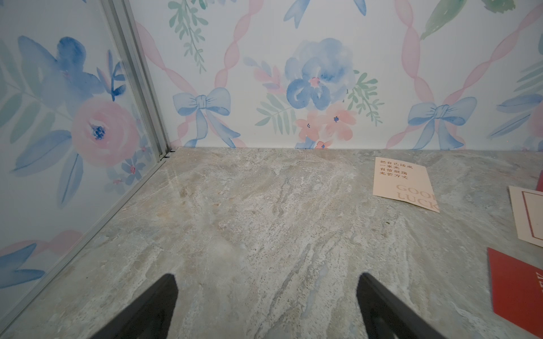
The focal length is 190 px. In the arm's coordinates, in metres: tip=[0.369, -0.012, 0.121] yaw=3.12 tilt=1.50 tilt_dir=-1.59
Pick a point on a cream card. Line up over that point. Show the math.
Cream card: pixel (403, 183)
Spot straight below the gripper: below the image
Error right in the image ≈ 0.246 m
Error up in the image ≈ 0.231 m
Image right, in the arm's axes = (cos(yaw), sin(yaw)) = (cos(3.12), sin(3.12)) = (-1.000, 0.022)
Image up, in the arm's axes = (-sin(yaw), cos(yaw)) = (-0.022, -1.000)
Move = error right × image right + error up × image up = 0.246 × (-1.000, 0.022) + 0.231 × (-0.022, -1.000) = (-0.251, -0.226) m
Target = tip + move = (0.369, -0.012) + (-0.251, -0.226) = (0.118, -0.238) m
Length of the move = √((-0.251)² + (-0.226)²) = 0.338 m
Already lined up (within 0.02 m)? 0.338 ≥ 0.02, so no
